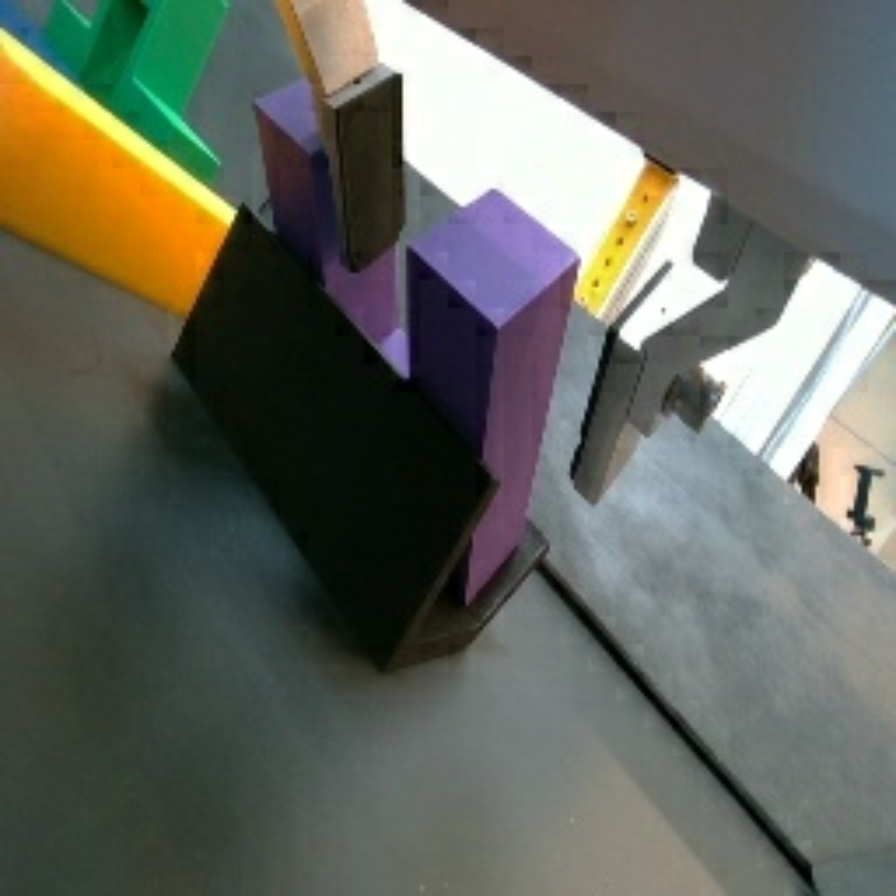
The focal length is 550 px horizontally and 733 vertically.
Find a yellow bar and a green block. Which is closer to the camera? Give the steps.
Yellow bar: at (621, 250), depth: about 54.6 cm
Green block: at (145, 61), depth: about 29.0 cm
Depths: 29.0 < 54.6
Answer: green block
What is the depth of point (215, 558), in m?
0.128
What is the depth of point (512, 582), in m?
0.200
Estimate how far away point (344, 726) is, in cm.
11.7
